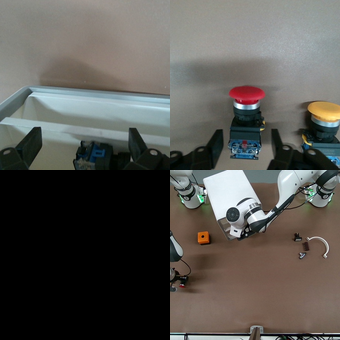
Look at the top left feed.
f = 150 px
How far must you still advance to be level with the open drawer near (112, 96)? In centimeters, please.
6.6 cm.

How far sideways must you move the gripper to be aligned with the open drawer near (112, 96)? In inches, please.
Right by 1.5 in.

